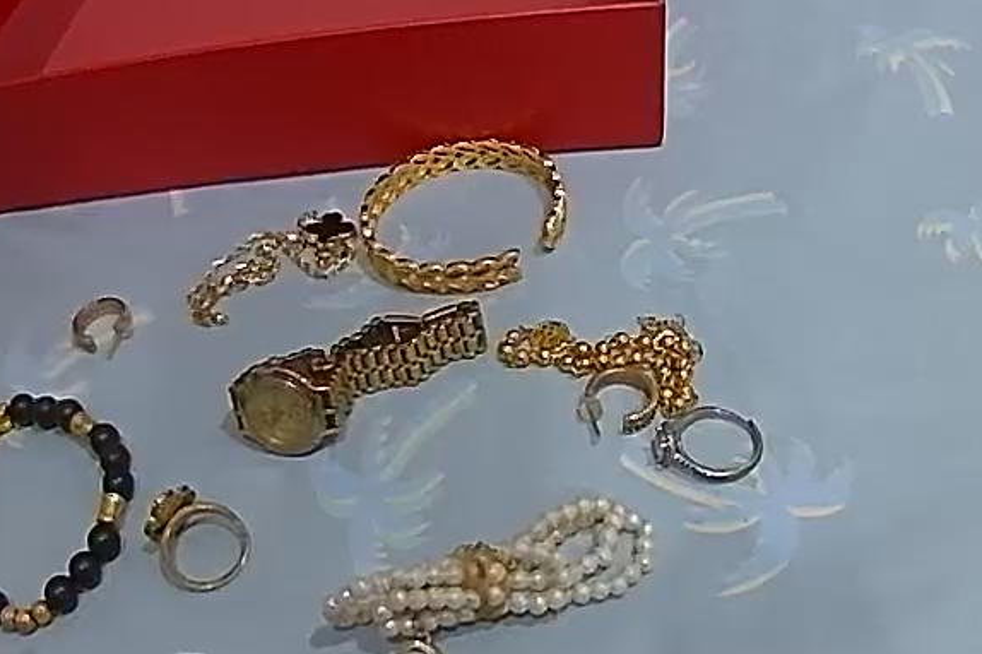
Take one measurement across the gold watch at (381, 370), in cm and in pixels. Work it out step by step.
Physical size: about 6.6 cm
Edges: (232, 426), (484, 333)
Apparent size = sqrt((484 - 232)^2 + (426 - 333)^2) = 269 px
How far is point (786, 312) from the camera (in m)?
0.270
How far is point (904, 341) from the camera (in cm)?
26.4
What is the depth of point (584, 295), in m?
0.274
